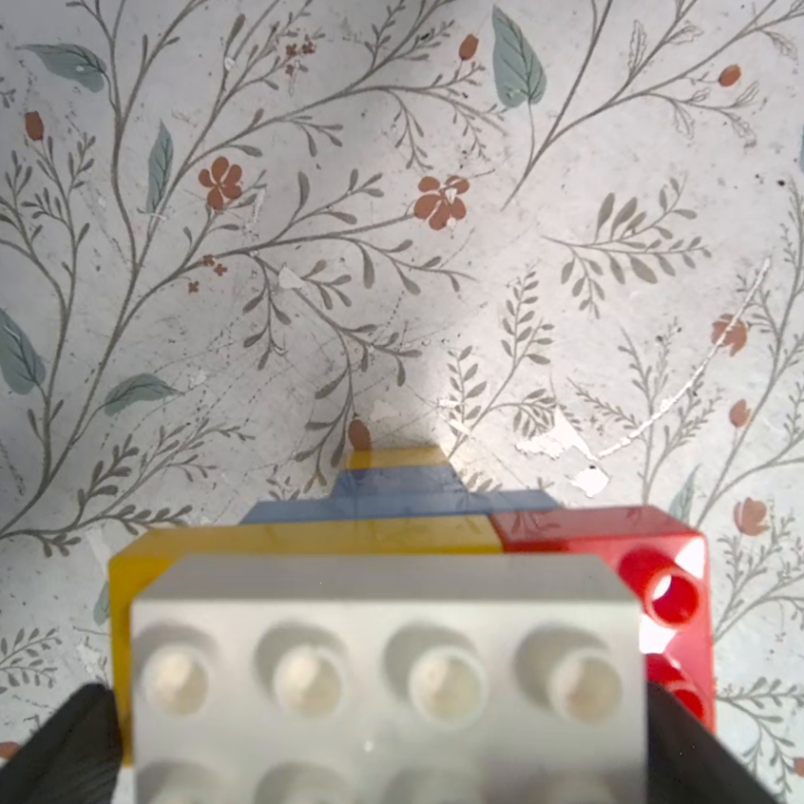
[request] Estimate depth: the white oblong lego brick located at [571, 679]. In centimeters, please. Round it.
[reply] Approximately 8 centimeters
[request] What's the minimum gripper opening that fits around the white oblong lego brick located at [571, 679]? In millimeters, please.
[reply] Approximately 13 millimeters
